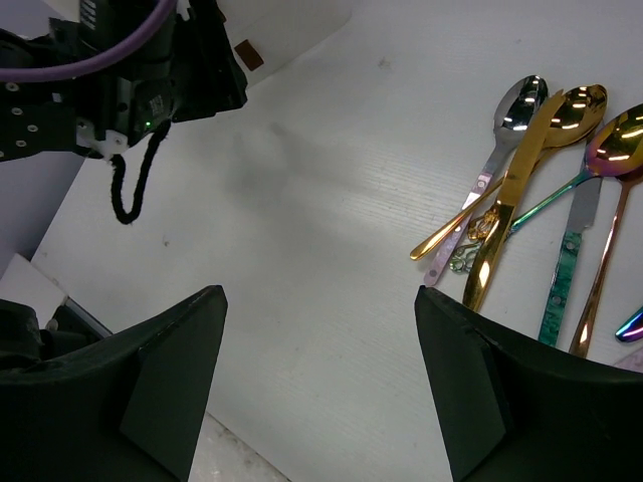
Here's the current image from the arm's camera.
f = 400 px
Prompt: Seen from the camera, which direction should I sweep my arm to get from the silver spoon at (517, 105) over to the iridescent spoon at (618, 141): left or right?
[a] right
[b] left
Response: a

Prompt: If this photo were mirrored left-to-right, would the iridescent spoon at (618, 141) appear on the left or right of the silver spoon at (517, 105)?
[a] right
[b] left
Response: b

